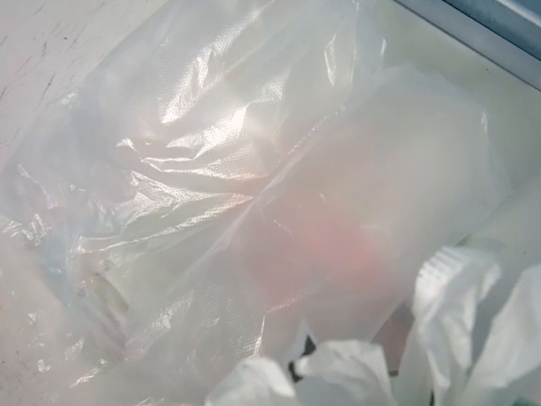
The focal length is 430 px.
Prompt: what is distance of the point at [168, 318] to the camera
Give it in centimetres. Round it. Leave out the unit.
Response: 28

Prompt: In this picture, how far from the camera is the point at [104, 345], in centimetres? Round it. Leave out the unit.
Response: 28

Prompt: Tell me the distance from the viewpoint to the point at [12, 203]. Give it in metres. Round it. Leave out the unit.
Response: 0.32

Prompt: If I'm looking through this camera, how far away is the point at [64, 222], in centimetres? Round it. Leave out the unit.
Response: 31

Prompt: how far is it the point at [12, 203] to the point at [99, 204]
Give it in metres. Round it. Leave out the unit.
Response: 0.06

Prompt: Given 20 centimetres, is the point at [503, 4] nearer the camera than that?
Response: no

